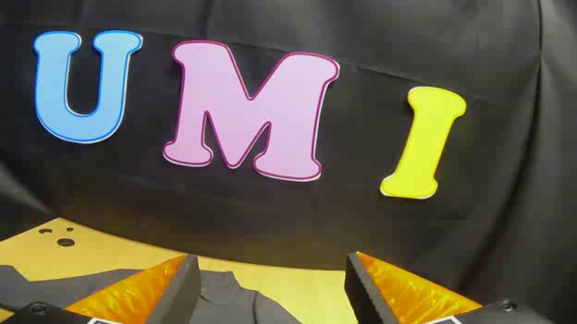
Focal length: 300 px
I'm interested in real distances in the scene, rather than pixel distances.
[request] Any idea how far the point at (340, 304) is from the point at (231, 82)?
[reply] ~60.1 cm.
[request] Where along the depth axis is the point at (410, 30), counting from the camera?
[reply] ~57.0 cm.
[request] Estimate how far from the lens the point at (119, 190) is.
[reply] ~66.4 cm.
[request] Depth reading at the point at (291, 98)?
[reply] ~59.4 cm.
